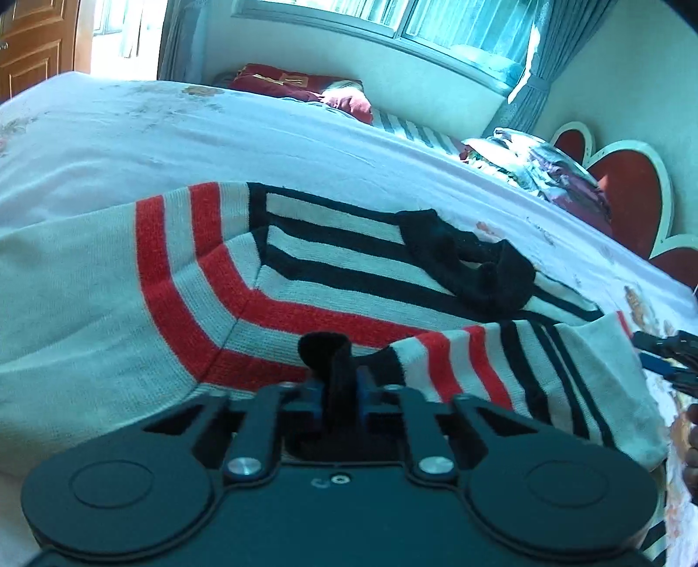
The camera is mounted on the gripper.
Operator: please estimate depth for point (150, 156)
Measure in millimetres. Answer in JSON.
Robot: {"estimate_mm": 234}
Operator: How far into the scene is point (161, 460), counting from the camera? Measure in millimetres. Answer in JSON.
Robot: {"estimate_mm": 56}
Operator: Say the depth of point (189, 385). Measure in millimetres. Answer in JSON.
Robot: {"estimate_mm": 127}
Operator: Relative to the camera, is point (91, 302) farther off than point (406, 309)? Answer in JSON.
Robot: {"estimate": false}
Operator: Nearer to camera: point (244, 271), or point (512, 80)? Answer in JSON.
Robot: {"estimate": "point (244, 271)"}
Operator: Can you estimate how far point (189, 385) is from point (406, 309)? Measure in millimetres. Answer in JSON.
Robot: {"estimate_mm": 138}
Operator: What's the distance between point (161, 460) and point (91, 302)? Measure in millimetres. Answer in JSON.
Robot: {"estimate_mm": 124}
